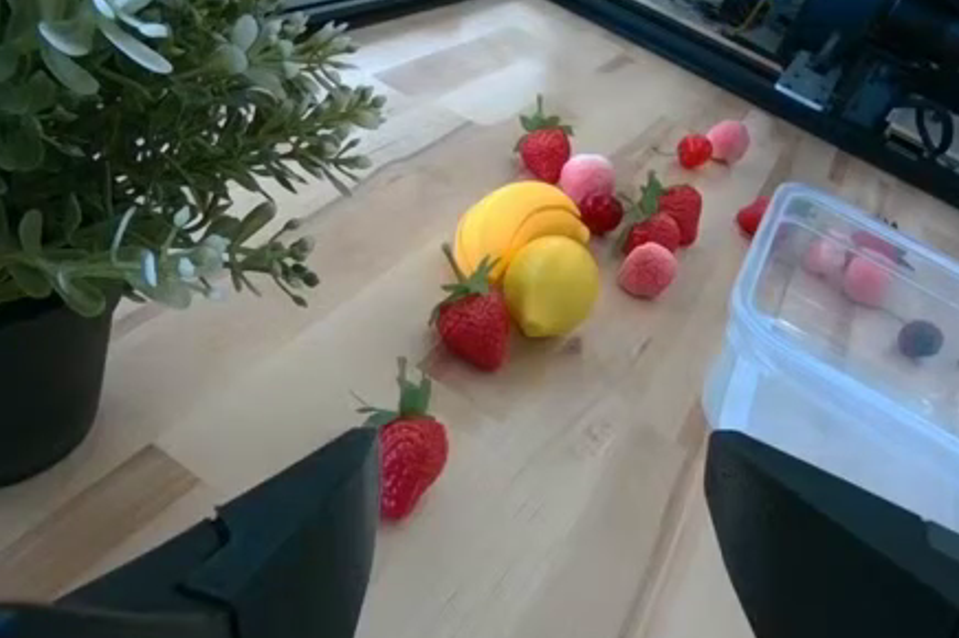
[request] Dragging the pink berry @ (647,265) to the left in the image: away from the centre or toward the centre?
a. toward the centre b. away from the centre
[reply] a
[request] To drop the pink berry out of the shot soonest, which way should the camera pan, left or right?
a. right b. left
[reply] b
